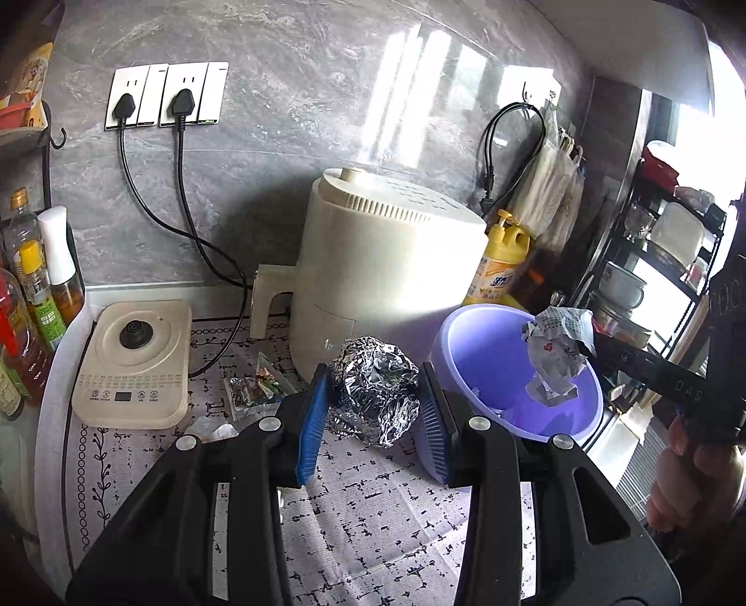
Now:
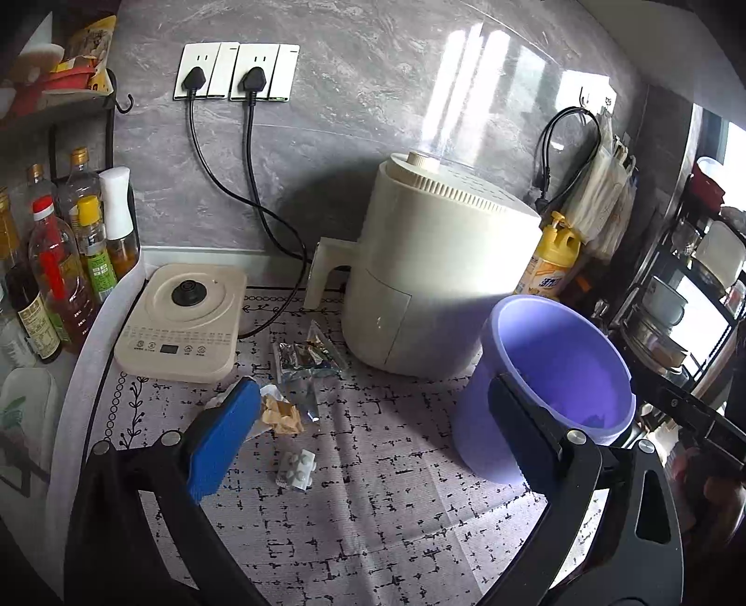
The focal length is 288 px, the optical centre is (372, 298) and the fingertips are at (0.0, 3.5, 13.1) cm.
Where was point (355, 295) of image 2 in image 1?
[300, 321]
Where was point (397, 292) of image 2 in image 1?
[340, 319]
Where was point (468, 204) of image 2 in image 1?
[406, 220]
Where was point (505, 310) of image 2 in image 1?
[454, 324]
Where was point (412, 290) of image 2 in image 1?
[356, 314]
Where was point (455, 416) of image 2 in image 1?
[416, 431]
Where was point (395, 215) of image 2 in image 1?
[331, 238]
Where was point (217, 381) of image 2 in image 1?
[173, 425]
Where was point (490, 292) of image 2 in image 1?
[438, 307]
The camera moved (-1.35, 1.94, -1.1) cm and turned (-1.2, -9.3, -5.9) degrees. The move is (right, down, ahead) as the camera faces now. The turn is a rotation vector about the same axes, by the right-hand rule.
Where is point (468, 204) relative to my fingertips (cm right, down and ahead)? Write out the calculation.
In image 1: (406, 220)
Lens distortion: too large to triangulate
Estimated depth: about 24.5 cm
Right of the camera: about 8.9 cm
Down from the camera: about -8.7 cm
Offset = (right, down, depth) - fingertips = (8.9, -8.7, 24.5) - (0.0, 3.5, 13.1) = (8.9, -12.2, 11.4) cm
Would closing now pinch that exact spot? no
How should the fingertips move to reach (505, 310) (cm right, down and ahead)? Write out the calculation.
In image 1: (454, 324)
Lens distortion: small
Without the rotation = (454, 324) rotated by (1.2, 9.3, 5.9) degrees = (504, 331)
Parallax in y = 331 - 310 = 21 px
Pixels from centre = 331 - 298 = 33 px
Depth = (focal length * move down - pixels from centre * move ahead) / parallax = (288 * 1.94 - 33 * (-1.1)) / 21 = (558.72 - (-36.3)) / 21 = 595.02 / 21 = 28.3 cm
Right of the camera: about 14.2 cm
Down from the camera: about 1.2 cm
Offset = (right, down, depth) - fingertips = (14.2, 1.2, 28.3) - (0.0, 3.5, 13.1) = (14.2, -2.3, 15.2) cm
Would closing now pinch that exact spot? no
